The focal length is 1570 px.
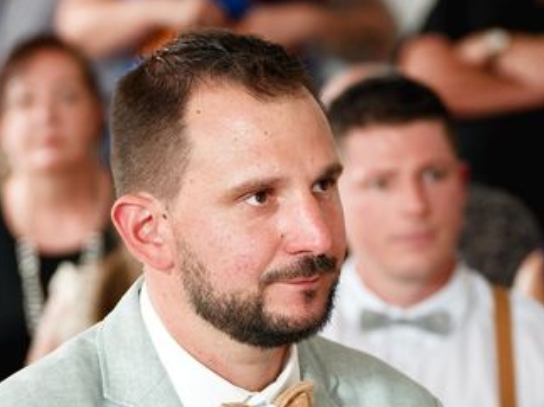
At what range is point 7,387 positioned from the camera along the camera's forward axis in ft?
5.47

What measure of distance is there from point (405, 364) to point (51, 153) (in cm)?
127

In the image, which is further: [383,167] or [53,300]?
[53,300]

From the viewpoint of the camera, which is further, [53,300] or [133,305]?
[53,300]

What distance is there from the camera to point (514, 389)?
261 centimetres

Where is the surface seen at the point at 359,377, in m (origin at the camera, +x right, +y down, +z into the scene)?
(0.10, 0.21, 1.88)

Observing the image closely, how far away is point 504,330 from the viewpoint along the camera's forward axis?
2671mm

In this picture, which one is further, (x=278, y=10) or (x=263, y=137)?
(x=278, y=10)

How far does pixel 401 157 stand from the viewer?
8.85 feet

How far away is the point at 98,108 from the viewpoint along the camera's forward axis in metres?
3.78

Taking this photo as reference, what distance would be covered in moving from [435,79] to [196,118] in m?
2.75

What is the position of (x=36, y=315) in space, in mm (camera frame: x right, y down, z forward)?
(-520, 247, 3463)

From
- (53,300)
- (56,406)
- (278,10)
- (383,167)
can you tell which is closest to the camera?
(56,406)

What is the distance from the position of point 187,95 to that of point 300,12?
9.12 feet

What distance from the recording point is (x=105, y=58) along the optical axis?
14.8 ft

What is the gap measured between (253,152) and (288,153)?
0.12 ft

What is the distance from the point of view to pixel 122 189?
181 centimetres

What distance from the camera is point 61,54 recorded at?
376 cm

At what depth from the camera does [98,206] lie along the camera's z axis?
3.67 metres

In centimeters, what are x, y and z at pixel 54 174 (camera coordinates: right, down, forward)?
(-51, -7, 366)

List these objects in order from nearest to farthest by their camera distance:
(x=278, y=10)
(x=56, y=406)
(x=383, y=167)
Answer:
(x=56, y=406), (x=383, y=167), (x=278, y=10)

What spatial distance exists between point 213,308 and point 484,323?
1084mm

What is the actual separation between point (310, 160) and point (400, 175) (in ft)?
3.39
